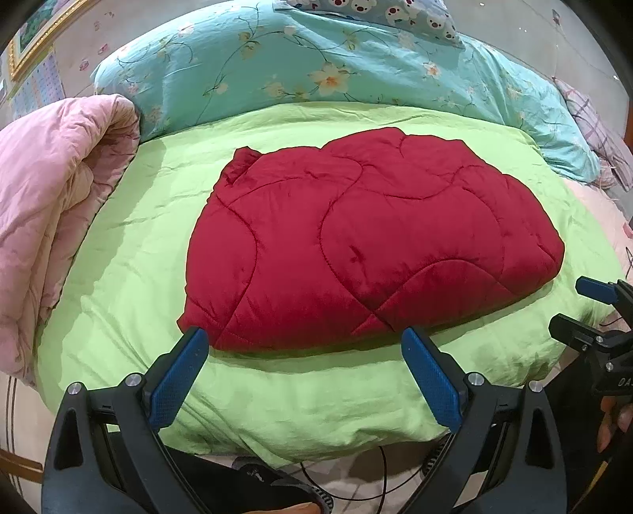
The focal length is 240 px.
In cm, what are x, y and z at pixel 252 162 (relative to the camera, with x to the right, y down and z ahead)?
(-8.1, -15.0, 35.4)

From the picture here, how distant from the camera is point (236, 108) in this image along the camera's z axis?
55.3cm

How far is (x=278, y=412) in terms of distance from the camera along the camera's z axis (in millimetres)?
201

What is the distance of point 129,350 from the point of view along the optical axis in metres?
0.221

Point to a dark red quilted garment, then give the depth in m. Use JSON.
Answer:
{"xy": [368, 253], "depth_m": 0.203}

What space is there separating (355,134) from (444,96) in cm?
50.2

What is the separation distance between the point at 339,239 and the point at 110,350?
0.307 m

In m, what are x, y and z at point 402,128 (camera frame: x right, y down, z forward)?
(0.259, -0.347, 0.550)

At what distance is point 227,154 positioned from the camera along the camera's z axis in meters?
0.501

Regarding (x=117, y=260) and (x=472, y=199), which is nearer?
(x=472, y=199)

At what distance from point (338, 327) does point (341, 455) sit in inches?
6.23

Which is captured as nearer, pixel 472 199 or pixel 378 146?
pixel 472 199

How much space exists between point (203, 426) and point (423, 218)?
304 mm

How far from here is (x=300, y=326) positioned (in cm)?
20.0

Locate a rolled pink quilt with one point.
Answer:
(52,205)

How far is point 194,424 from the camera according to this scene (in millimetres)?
193

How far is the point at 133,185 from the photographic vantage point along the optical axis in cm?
48.2

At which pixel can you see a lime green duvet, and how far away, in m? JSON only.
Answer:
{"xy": [131, 245], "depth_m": 0.357}

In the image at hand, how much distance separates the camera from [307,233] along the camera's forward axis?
0.220 metres

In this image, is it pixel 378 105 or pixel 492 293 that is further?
pixel 378 105

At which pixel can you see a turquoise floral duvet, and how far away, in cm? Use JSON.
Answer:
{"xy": [317, 59], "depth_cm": 46.4}
